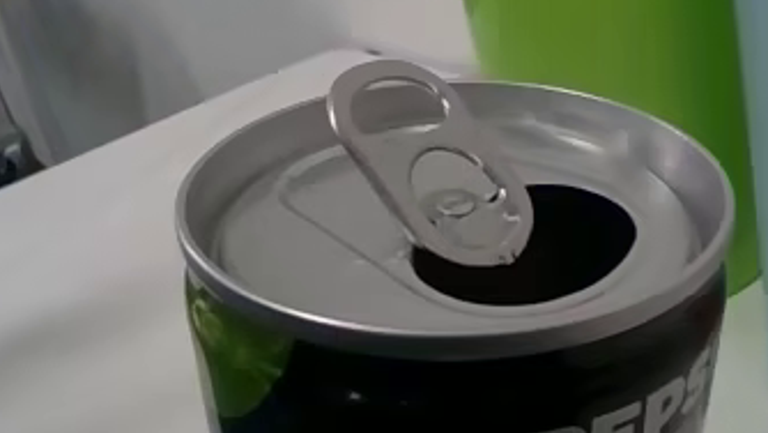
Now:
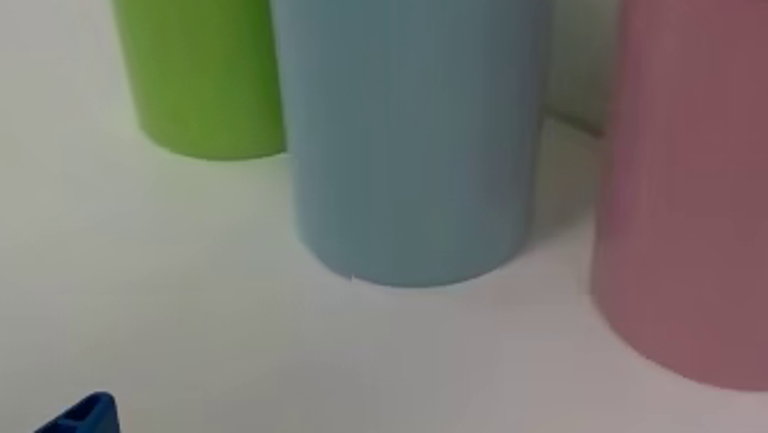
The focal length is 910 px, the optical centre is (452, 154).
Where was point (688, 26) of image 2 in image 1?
out of view
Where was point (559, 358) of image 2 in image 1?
out of view
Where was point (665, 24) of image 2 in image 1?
out of view
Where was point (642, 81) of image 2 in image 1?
out of view
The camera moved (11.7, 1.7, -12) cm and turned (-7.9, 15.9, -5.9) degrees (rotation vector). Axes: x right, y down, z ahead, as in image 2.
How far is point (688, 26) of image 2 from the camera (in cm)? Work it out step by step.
Same point in image 1: out of view, so can't triangulate
Depth by eye ≈ 37.2 cm
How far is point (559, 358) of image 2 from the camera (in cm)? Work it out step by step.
Same point in image 1: out of view, so can't triangulate
Depth by eye ≈ 47.6 cm
